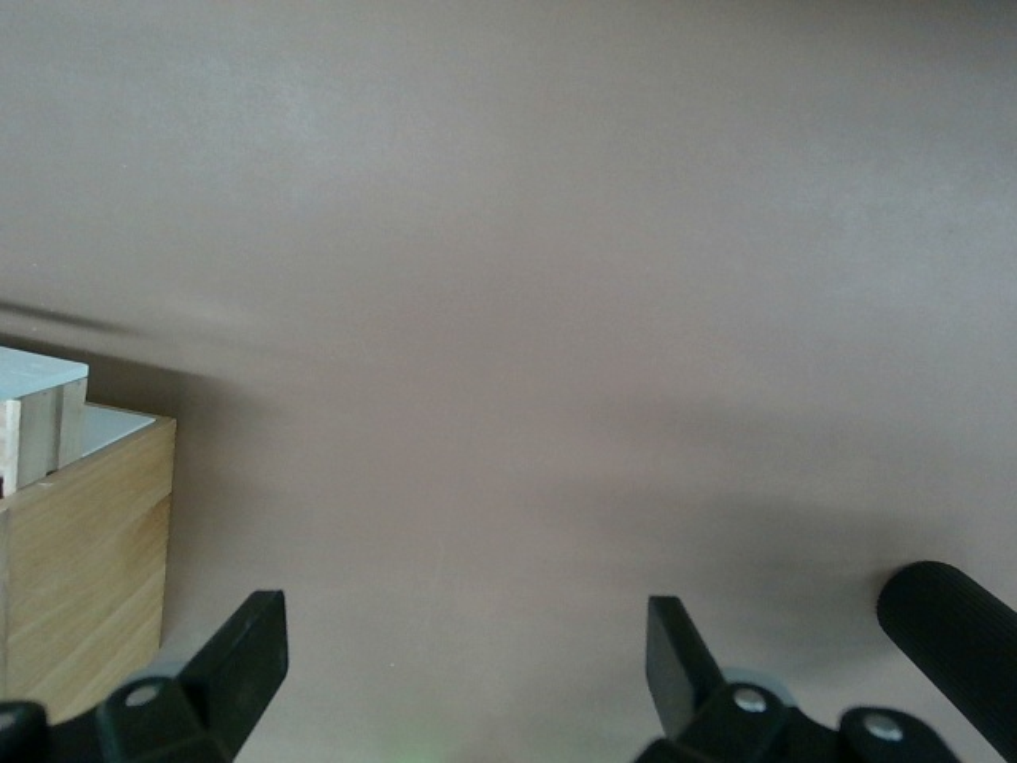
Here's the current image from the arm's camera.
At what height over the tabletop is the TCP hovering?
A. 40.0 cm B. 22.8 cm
A
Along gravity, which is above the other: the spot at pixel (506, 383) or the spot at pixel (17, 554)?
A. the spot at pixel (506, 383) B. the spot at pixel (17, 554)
B
